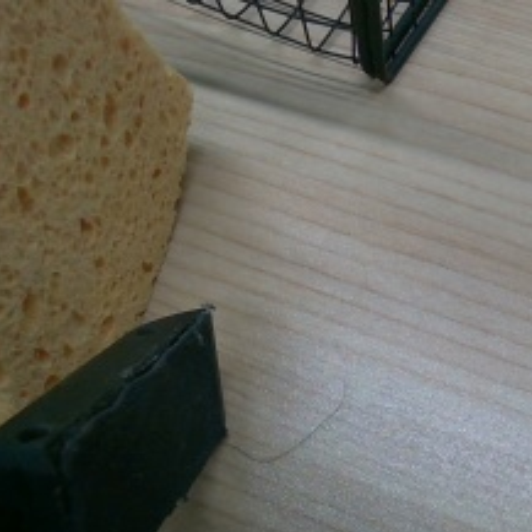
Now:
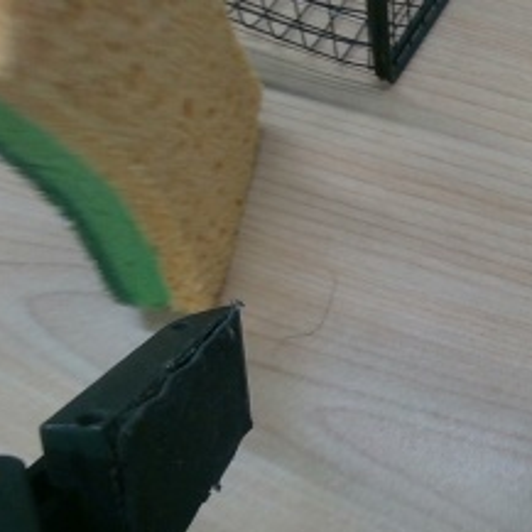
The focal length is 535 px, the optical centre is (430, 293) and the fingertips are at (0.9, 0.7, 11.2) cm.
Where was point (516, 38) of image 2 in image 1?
out of view
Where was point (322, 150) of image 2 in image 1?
[281, 183]
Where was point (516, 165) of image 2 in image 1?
out of view
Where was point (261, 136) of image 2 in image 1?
[193, 160]
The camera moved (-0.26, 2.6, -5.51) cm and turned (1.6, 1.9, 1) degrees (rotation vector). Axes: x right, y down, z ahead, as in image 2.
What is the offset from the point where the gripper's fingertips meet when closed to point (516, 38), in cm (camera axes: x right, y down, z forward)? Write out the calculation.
Same point in image 1: out of view, so can't triangulate
Depth by eye ≈ 20.5 cm
Right of the camera = (x - centre x) · depth / focal length = (516 - 430) · 20.5 / 535 = 3.3 cm
Down from the camera = (y - centre y) · depth / focal length = (38 - 293) · 20.5 / 535 = -9.8 cm
Offset = (right, down, depth) - fingertips = (3.3, -9.8, 20.5) - (0.9, 0.7, 11.2) = (2.4, -10.5, 9.3) cm
Between the fingers? no
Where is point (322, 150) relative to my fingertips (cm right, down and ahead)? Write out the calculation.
Same point in image 1: (281, 183)
Lens distortion: small
Without the rotation = (281, 183) rotated by (-1.6, -1.9, -1) degrees = (261, 200)
Parallax in x = 261 - 322 = -61 px
Pixels from centre = 261 - 430 = -169 px
Depth = (focal length · move right - pixels from centre · move ahead) / parallax = (535 · (-0.26) - (-169) · (-5.51)) / (-61) = (-139.1 - 931.19) / (-61) = -1070.29 / (-61) = 17.5 cm
Right of the camera = (x - centre x) · depth / focal length = (322 - 430) · 17.5 / 535 = -3.5 cm
Down from the camera = (y - centre y) · depth / focal length = (150 - 293) · 17.5 / 535 = -4.7 cm
Offset = (right, down, depth) - fingertips = (-3.5, -4.7, 17.5) - (0.9, 0.7, 11.2) = (-4.4, -5.4, 6.3) cm
Between the fingers? no
